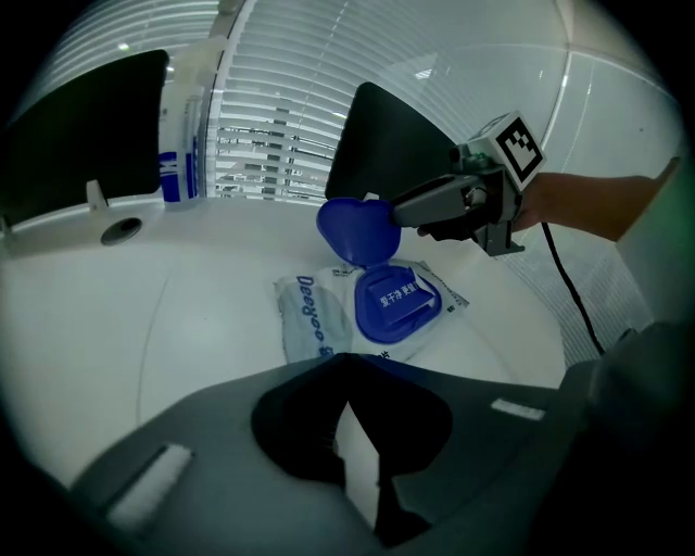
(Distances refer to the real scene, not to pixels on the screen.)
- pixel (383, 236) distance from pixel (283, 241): 12 cm.
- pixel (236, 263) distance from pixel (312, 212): 19 cm.
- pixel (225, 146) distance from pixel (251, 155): 5 cm.
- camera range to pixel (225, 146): 19 cm.
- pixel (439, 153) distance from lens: 30 cm.
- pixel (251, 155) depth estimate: 23 cm.
